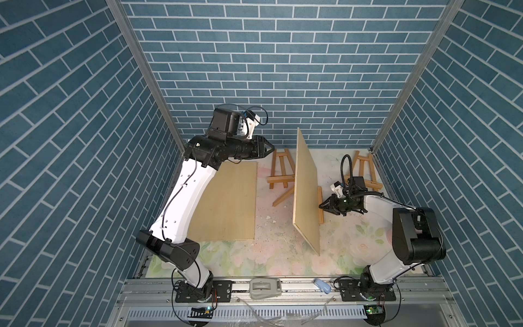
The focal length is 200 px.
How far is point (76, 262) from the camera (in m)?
0.579
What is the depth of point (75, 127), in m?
0.573
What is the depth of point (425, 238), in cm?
48.6
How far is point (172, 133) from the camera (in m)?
1.144
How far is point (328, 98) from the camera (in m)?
1.007
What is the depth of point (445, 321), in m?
0.706
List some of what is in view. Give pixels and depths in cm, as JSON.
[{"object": "grey remote on rail", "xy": [259, 287], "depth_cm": 73.1}, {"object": "aluminium front rail", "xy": [301, 302], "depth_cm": 73.6}, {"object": "blue white object on rail", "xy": [324, 287], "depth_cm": 74.7}]
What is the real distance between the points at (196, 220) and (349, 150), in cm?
95.3
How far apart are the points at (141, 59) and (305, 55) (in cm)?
68.8
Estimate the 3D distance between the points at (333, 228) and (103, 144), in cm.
94.5
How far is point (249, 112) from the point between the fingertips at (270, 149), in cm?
14.2
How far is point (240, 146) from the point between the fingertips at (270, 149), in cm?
14.4
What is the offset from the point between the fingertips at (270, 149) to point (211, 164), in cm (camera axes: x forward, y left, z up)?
-21.8, 13.4, -5.2
